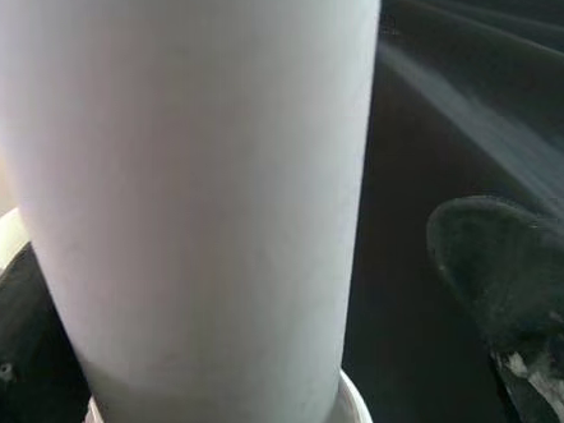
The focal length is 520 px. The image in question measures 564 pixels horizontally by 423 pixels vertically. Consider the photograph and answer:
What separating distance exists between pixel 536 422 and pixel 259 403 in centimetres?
3.7

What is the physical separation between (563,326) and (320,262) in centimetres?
3.2

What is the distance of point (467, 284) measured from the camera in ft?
0.286

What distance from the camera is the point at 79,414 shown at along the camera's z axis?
2.75 inches

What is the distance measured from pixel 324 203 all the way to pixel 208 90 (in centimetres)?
1.8

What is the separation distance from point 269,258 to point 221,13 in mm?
25

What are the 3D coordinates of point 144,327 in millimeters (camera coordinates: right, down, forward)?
(-15, 12, 55)

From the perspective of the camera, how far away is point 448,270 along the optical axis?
3.62 inches

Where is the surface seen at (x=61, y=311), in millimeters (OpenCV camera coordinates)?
(-27, 12, 62)

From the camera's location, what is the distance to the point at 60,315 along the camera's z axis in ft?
0.207

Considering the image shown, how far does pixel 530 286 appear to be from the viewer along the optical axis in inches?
2.85

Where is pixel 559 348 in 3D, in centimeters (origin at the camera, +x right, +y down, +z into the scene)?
(3.4, 1.7, 6.7)

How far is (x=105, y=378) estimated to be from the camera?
6.4cm

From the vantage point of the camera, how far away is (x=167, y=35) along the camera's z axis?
1.59 inches

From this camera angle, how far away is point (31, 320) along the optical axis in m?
0.061

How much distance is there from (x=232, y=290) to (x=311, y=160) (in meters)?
0.016

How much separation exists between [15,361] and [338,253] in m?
0.039

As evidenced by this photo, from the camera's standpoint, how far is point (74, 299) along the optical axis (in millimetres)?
58
